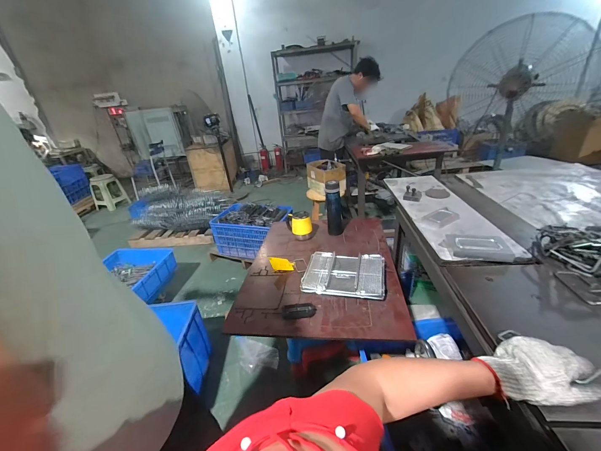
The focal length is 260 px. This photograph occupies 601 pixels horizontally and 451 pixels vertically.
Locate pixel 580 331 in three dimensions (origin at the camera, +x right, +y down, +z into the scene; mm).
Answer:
(526, 199, 487)

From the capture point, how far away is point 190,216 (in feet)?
8.910

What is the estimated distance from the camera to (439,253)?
741 millimetres

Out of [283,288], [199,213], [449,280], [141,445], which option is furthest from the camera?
[199,213]

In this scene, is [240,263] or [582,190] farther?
[240,263]

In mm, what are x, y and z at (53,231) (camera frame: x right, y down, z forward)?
(-355, 8, 373)

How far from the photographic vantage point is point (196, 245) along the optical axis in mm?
2582

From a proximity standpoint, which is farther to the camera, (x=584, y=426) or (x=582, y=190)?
(x=582, y=190)

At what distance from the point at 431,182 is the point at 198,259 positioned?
2.008 meters

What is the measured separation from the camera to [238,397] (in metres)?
1.264

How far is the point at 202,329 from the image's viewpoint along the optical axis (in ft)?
4.675

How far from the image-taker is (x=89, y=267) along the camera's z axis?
1.378ft

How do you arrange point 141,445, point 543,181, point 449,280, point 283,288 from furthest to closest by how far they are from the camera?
1. point 543,181
2. point 283,288
3. point 449,280
4. point 141,445

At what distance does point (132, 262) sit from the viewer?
6.908ft

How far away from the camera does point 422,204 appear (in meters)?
1.053

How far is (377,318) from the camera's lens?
877 mm

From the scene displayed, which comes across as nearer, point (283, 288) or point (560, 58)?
point (283, 288)

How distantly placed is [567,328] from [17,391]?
823 millimetres

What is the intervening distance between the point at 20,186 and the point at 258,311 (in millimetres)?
749

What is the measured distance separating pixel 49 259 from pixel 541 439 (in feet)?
2.478

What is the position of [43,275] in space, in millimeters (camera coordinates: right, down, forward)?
(-342, 66, 344)

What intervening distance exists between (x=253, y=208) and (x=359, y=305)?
1485mm

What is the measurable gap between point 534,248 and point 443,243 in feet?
0.786
